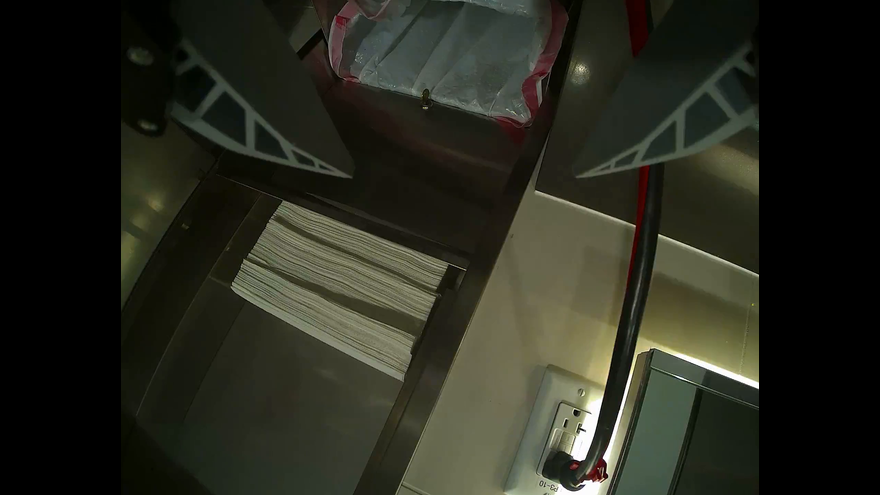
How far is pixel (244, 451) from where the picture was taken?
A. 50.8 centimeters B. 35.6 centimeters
B.
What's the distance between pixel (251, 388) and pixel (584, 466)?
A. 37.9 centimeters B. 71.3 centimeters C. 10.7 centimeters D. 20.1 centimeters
A.
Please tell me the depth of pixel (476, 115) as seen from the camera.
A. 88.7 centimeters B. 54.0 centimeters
B.
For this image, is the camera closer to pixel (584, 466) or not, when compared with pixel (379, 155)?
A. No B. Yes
B.
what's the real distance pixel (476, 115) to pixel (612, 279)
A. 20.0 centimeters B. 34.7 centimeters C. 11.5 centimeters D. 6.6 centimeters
B.
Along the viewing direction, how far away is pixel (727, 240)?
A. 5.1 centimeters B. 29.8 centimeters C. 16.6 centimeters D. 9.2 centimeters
B.
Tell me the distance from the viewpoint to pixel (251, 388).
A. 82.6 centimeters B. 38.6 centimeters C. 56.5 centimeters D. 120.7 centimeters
B.
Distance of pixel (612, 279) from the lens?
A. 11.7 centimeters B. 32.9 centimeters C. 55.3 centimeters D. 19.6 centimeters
B.
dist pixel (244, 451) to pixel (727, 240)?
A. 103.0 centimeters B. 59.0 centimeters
B.
